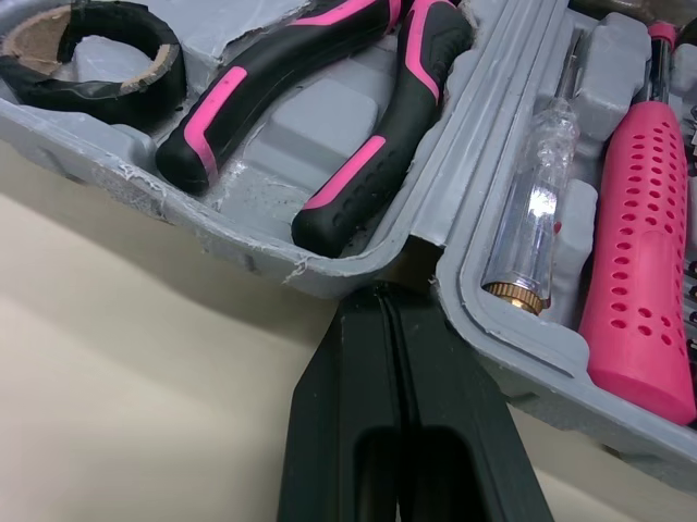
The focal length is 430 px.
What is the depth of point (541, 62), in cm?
12.4
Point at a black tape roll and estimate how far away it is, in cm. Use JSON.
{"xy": [45, 40], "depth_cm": 10.4}
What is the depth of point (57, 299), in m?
0.09
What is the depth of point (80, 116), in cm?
8.8
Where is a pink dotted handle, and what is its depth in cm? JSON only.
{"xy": [633, 331], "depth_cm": 8.4}
